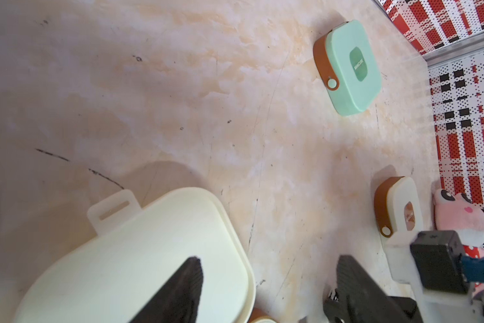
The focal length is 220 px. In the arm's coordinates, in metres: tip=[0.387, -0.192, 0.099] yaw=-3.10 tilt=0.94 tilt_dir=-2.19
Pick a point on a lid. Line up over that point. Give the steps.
Lid: pixel (89, 294)
Going straight down, the gripper lands at: (195, 240)
Offset right in the image: about -0.056 m
Offset up in the image: about -0.020 m
Image right, in the arm's axes = (cos(yaw), sin(yaw)) = (cos(-3.10), sin(-3.10)) = (-0.999, -0.042)
Image up, in the arm's axes = (-sin(yaw), cos(yaw)) = (0.042, -0.999)
Move = offset right * image right + offset up * image up = -0.056 * (-0.999, -0.042) + (-0.020) * (0.042, -0.999) = (0.055, 0.022) m
New position = tip + move = (0.387, -0.192) + (0.055, 0.022) = (0.442, -0.170) m
Distance to move = sqrt(0.055^2 + 0.022^2) = 0.059 m
Already lined up (within 0.02 m)? 0.059 >= 0.02, so no
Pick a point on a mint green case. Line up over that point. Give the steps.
Mint green case: pixel (348, 48)
Going straight down, the gripper lands at: (195, 240)
Offset right in the image: about 0.171 m
Offset up in the image: about 0.201 m
Image right, in the arm's axes = (cos(yaw), sin(yaw)) = (cos(-3.10), sin(-3.10)) = (-0.999, -0.042)
Image up, in the arm's axes = (-sin(yaw), cos(yaw)) = (0.042, -0.999)
Move = offset right * image right + offset up * image up = 0.171 * (-0.999, -0.042) + 0.201 * (0.042, -0.999) = (-0.162, -0.208) m
New position = tip + move = (0.387, -0.192) + (-0.162, -0.208) = (0.225, -0.400) m
Distance to move = sqrt((-0.162)^2 + (-0.208)^2) = 0.264 m
Already lined up (within 0.02 m)? 0.264 >= 0.02, so no
